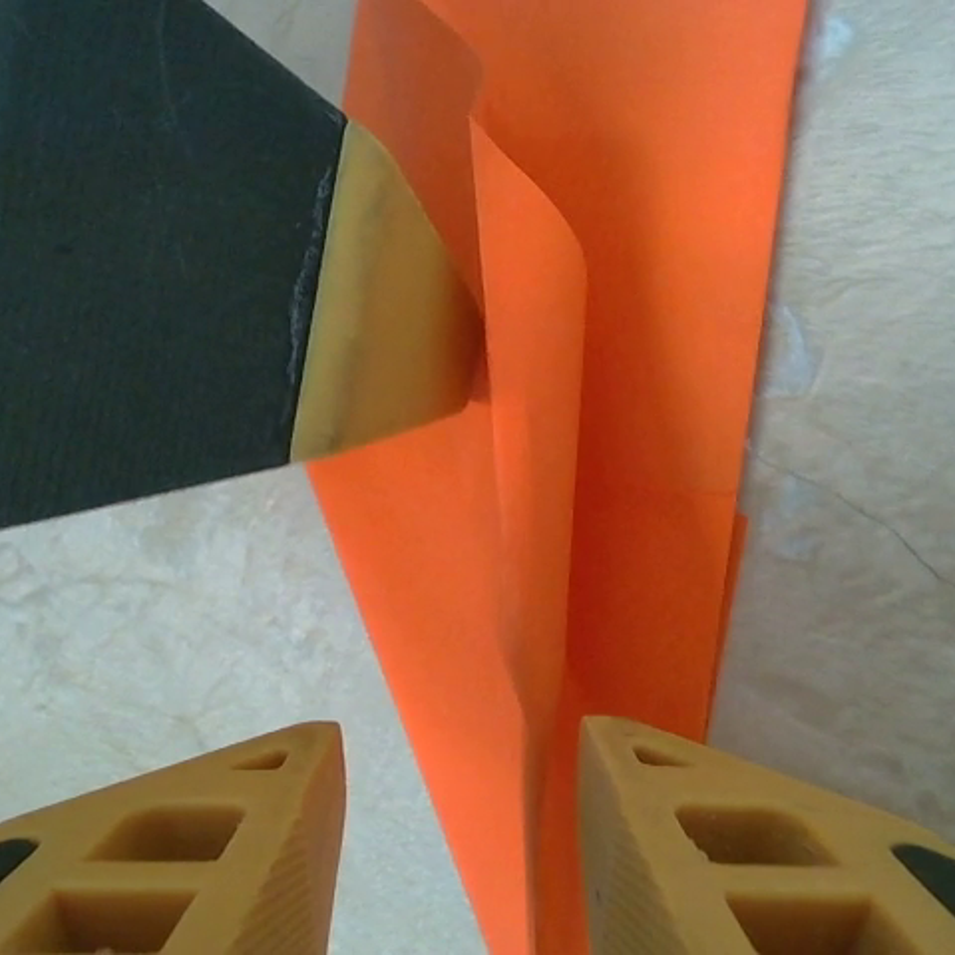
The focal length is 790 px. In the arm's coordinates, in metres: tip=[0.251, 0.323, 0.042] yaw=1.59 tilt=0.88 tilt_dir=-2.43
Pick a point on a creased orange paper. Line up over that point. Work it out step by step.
Creased orange paper: at (661, 299)
Going straight down, the gripper lands at: (566, 730)
Offset right in the picture ≈ 0.016 m
Offset up in the picture ≈ 0.062 m
Picture right, in the arm's axes = (cos(yaw), sin(yaw)) = (cos(1.59), sin(1.59)) = (-0.019, 1.000)
Picture up, in the arm's axes = (-sin(yaw), cos(yaw)) = (-1.000, -0.019)
Move = offset right × picture right + offset up × picture up = 0.016 × (-0.019, 1.000) + 0.062 × (-1.000, -0.019) = (-0.062, 0.015) m
Target = tip + move = (0.251, 0.323) + (-0.062, 0.015) = (0.189, 0.338) m
Distance to move = √((-0.062)² + 0.015²) = 0.064 m
Already lined up (within 0.02 m)? 0.064 ≥ 0.02, so no
